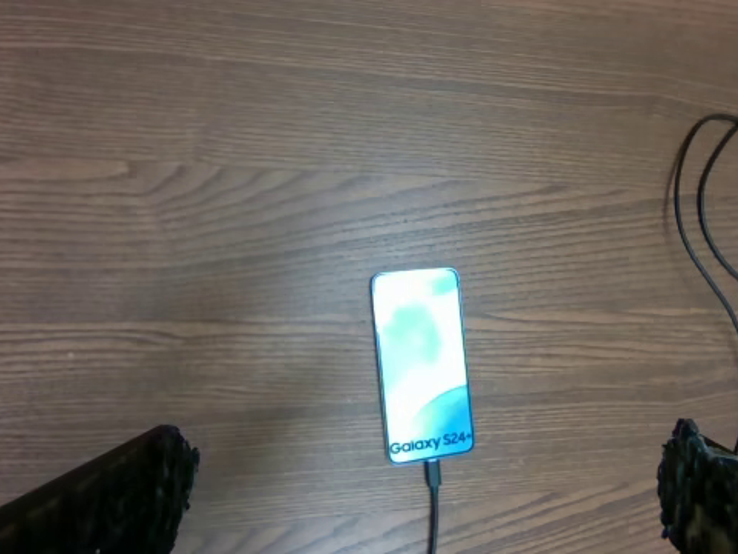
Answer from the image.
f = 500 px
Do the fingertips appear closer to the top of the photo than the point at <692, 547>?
yes
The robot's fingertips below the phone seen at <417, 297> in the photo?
yes
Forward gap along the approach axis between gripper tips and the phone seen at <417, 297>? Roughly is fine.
about 30cm
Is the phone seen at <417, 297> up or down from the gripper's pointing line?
down
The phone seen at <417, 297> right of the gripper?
no
